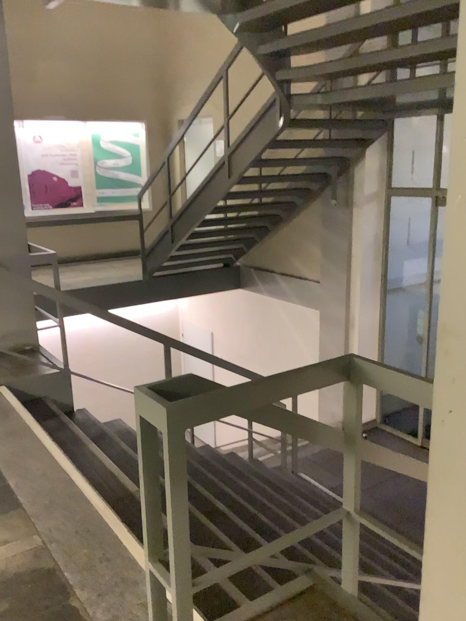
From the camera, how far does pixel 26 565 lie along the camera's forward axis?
2287 millimetres

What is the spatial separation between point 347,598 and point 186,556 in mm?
673

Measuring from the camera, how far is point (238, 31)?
178 inches

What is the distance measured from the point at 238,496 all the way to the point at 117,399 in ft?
4.23

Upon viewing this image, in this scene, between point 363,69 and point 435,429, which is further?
point 363,69

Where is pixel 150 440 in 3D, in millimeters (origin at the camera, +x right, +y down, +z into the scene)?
(-247, 388, 1745)

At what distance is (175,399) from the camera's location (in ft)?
5.66

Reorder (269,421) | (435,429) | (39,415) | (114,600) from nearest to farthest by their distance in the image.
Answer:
(435,429)
(269,421)
(114,600)
(39,415)

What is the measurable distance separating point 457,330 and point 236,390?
2.54ft

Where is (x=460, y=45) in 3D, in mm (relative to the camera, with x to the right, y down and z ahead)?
(389, -454, 1010)

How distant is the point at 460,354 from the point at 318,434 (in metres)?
1.04

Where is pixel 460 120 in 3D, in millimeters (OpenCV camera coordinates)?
(399, -335, 1037)

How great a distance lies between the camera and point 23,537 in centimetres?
246

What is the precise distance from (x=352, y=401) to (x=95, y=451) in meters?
2.11

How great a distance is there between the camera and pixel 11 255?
4674 millimetres

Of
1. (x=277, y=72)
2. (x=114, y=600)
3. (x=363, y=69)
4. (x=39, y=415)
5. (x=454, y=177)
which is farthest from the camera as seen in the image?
(x=277, y=72)

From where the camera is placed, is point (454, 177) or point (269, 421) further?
point (269, 421)

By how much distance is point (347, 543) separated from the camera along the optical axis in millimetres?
1964

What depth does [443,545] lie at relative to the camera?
4.04ft

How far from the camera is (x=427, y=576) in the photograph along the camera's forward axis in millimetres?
1279

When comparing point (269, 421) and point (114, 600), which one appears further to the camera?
point (114, 600)

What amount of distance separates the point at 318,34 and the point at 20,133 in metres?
2.42

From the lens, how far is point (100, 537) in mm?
2470
